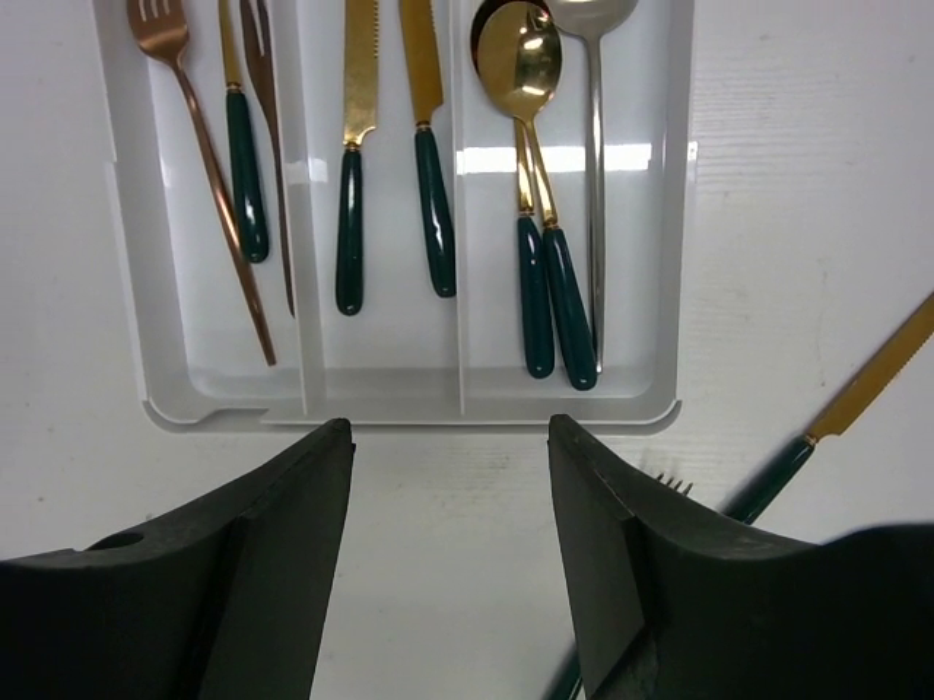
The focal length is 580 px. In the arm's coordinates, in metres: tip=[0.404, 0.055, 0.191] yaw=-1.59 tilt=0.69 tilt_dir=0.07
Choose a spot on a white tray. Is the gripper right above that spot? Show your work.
White tray: pixel (423, 358)
Spot straight below the gripper: (483, 335)
Gap right in the picture: about -0.032 m
Gap up in the picture: about -0.013 m
Picture right, in the arm's axes = (cos(yaw), sin(yaw)) = (cos(-1.59), sin(-1.59)) = (-0.019, -1.000)
Picture up, in the arm's axes = (-sin(yaw), cos(yaw)) = (1.000, -0.019)
Move = gap right * picture right + gap up * picture up = -0.032 * (-0.019, -1.000) + (-0.013) * (1.000, -0.019) = (-0.012, 0.032) m
Target = tip + move = (0.404, 0.055) + (-0.012, 0.032) = (0.392, 0.087) m
Distance to move = sqrt((-0.012)^2 + 0.032^2) = 0.034 m
Lined up (within 0.02 m)? 0.034 >= 0.02, so no
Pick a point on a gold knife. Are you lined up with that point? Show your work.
Gold knife: pixel (435, 203)
Spot straight below the gripper: (483, 335)
Gap right in the picture: about -0.021 m
Gap up in the picture: about 0.068 m
Picture right, in the arm's axes = (cos(yaw), sin(yaw)) = (cos(-1.59), sin(-1.59)) = (-0.019, -1.000)
Picture up, in the arm's axes = (-sin(yaw), cos(yaw)) = (1.000, -0.019)
Move = gap right * picture right + gap up * picture up = -0.021 * (-0.019, -1.000) + 0.068 * (1.000, -0.019) = (0.068, 0.020) m
Target = tip + move = (0.404, 0.055) + (0.068, 0.020) = (0.472, 0.075) m
Distance to move = sqrt(0.068^2 + 0.020^2) = 0.071 m
Lined up (within 0.02 m)? 0.071 >= 0.02, so no
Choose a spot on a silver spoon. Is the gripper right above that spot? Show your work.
Silver spoon: pixel (588, 21)
Spot straight below the gripper: (483, 335)
Gap right in the picture: about 0.051 m
Gap up in the picture: about 0.146 m
Picture right, in the arm's axes = (cos(yaw), sin(yaw)) = (cos(-1.59), sin(-1.59)) = (-0.019, -1.000)
Picture up, in the arm's axes = (-sin(yaw), cos(yaw)) = (1.000, -0.019)
Move = gap right * picture right + gap up * picture up = 0.051 * (-0.019, -1.000) + 0.146 * (1.000, -0.019) = (0.145, -0.054) m
Target = tip + move = (0.404, 0.055) + (0.145, -0.054) = (0.549, 0.001) m
Distance to move = sqrt(0.145^2 + (-0.054)^2) = 0.155 m
Lined up (within 0.02 m)? 0.155 >= 0.02, so no
